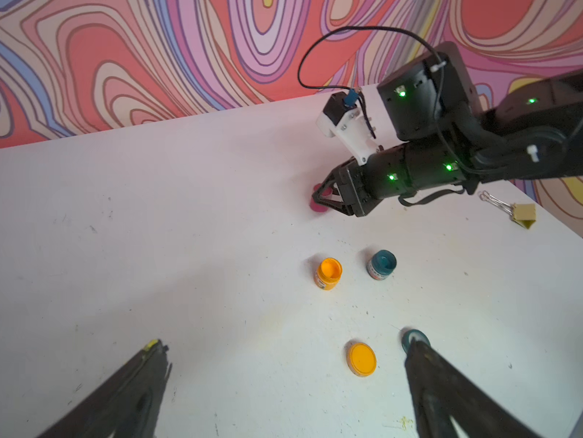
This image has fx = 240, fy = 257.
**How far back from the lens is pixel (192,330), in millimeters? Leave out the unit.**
287

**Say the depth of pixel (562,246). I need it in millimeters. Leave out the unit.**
485

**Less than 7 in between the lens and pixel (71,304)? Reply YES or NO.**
NO.

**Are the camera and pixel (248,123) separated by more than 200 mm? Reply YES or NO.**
YES.

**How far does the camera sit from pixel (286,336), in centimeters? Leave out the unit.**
30.3

